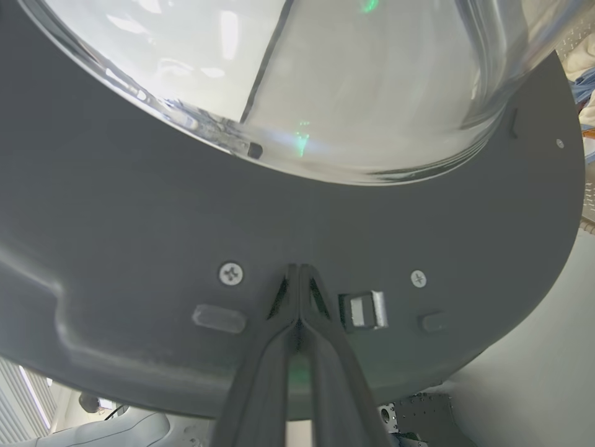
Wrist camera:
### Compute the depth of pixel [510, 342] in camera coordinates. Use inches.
19.8 in.

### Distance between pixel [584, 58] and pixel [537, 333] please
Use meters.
0.378 m.

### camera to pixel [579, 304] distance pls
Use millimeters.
414 mm.

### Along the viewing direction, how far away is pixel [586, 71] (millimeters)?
347 mm.

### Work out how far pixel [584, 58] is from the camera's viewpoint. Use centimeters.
34.5 cm.

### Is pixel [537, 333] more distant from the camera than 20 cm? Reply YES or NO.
YES.

